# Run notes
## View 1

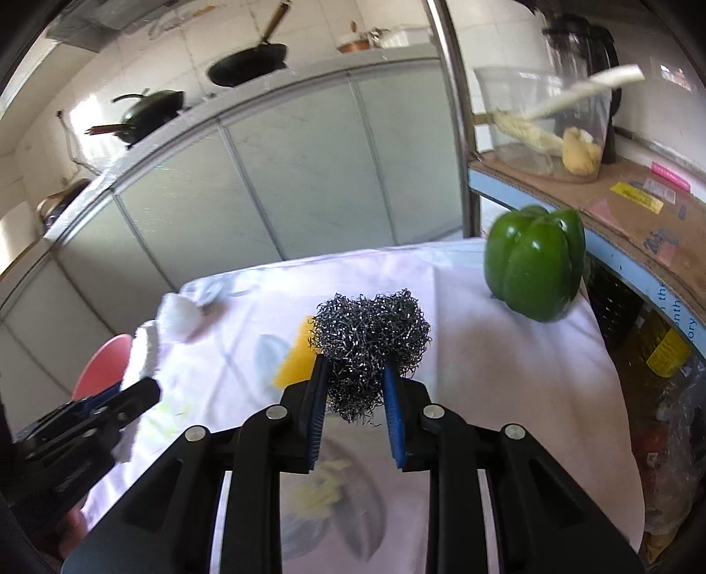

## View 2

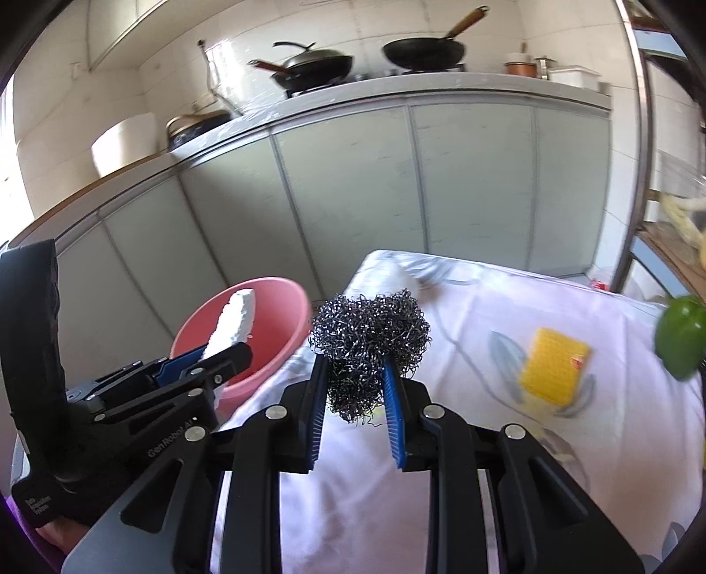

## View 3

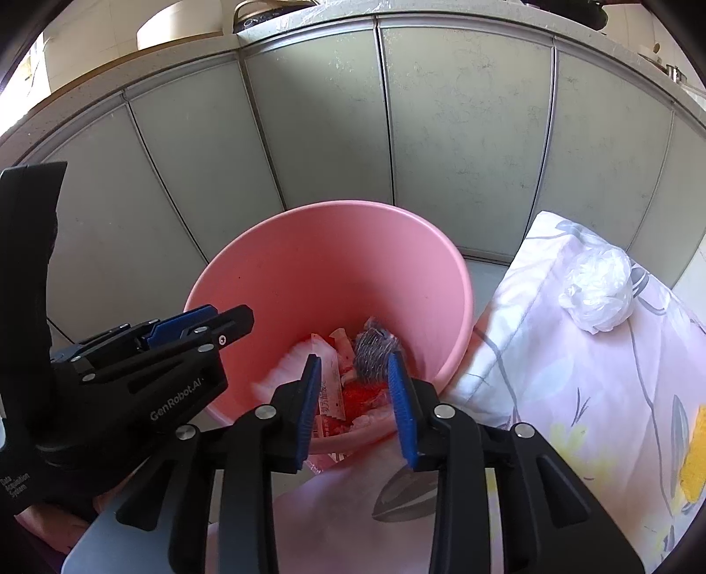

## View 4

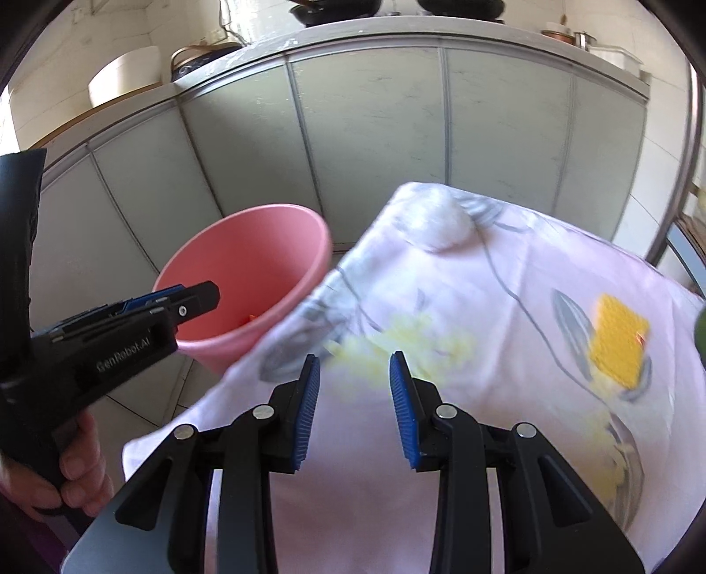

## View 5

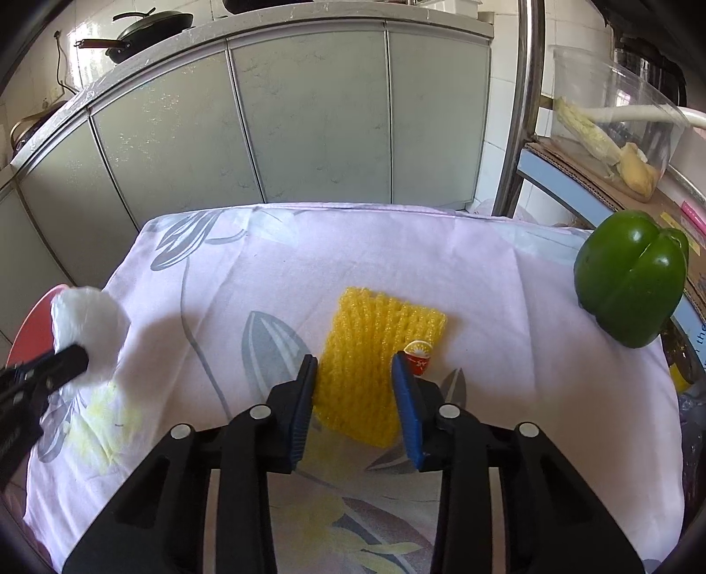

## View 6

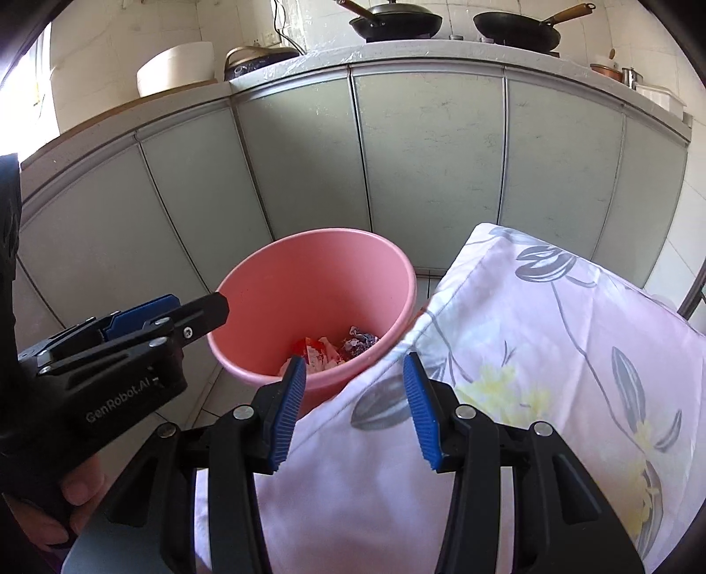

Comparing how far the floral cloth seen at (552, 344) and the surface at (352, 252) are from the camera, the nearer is the floral cloth seen at (552, 344).
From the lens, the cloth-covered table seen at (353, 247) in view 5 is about 18.6 cm away.
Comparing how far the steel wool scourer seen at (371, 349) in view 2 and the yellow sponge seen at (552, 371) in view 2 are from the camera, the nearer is the steel wool scourer.
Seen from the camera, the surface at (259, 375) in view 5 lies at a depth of 13.5 cm.
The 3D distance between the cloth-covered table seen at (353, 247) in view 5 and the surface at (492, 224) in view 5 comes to 10.6 cm.
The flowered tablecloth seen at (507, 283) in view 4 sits 20.9 cm from the camera.
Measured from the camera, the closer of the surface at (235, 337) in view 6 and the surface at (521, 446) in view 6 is the surface at (521, 446) in view 6.
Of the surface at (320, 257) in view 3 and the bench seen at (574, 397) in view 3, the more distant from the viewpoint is the surface at (320, 257) in view 3.
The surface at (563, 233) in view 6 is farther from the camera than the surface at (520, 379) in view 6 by 47.8 cm.
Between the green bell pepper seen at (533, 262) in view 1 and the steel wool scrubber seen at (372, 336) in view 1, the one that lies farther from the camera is the green bell pepper.
